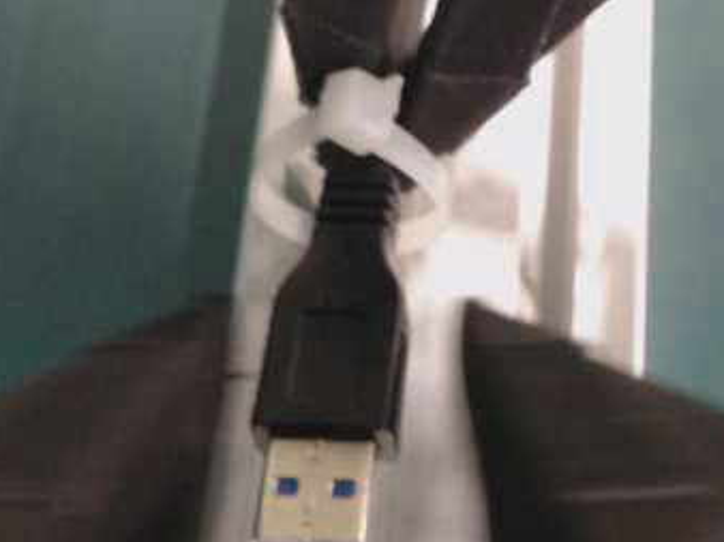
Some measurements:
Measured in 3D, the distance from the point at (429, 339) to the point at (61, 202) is 7 cm.
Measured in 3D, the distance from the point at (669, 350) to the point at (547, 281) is 3 cm.
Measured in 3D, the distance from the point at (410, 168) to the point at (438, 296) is 3 cm.
